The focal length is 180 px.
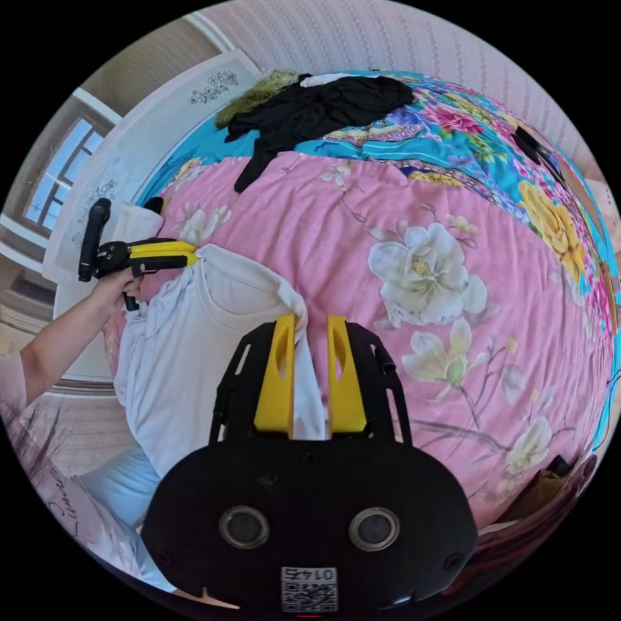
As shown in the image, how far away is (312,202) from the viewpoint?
268 mm

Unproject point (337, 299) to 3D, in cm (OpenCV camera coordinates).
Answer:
(3.4, -2.4, 23.5)

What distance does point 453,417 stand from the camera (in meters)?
0.164

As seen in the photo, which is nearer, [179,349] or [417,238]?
[417,238]

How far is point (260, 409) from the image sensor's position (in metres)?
0.063

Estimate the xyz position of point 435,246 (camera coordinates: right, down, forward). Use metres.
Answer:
(0.163, -0.094, 0.197)

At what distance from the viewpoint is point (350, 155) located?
279mm

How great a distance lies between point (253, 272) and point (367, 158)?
321 millimetres

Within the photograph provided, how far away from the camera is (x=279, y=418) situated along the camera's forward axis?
6.1 centimetres

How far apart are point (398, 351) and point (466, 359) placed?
0.089 metres

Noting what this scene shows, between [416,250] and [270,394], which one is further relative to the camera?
[416,250]

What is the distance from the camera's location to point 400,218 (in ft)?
0.721

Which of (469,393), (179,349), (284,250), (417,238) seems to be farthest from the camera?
(179,349)

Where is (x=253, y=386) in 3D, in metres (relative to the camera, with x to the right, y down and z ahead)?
(-0.024, 0.029, 0.072)

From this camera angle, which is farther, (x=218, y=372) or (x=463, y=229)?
(x=218, y=372)

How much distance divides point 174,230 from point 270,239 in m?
0.379

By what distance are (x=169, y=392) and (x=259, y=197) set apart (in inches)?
18.41

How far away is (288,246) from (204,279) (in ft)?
0.639

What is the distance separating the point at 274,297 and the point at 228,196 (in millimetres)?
313

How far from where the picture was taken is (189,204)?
409mm

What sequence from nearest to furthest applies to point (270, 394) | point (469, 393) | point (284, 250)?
point (270, 394) → point (469, 393) → point (284, 250)

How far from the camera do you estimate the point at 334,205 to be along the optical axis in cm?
25.4

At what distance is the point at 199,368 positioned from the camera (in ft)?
1.024
